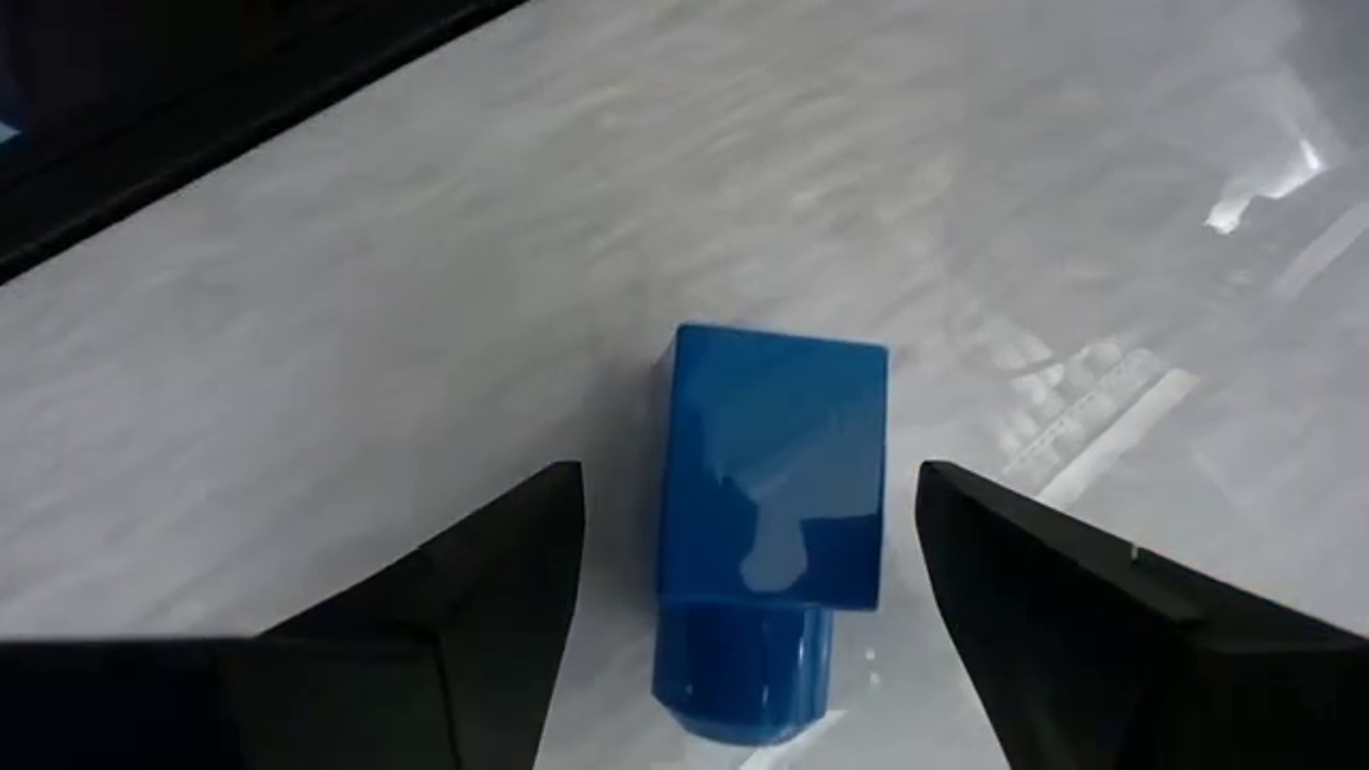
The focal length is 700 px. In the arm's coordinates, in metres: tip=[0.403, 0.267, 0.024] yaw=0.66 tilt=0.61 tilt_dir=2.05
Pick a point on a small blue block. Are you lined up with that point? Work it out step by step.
Small blue block: at (771, 482)
Going straight down, the gripper lands at: (749, 500)
Offset right in the image ≈ 0.000 m
Offset up in the image ≈ 0.001 m
Image right, in the arm's axes = (cos(yaw), sin(yaw)) = (cos(0.66), sin(0.66)) = (0.790, 0.613)
Image up, in the arm's axes = (-sin(yaw), cos(yaw)) = (-0.613, 0.790)
Move = offset right × image right + offset up × image up = 0.000 × (0.790, 0.613) + 0.001 × (-0.613, 0.790) = (-0.001, 0.001) m
Goal = tip + move = (0.403, 0.267) + (-0.001, 0.001) = (0.402, 0.268) m
Length of the move = √((-0.001)² + 0.001²) = 0.001 m
Lined up (within 0.02 m)? 0.001 < 0.02, so yes
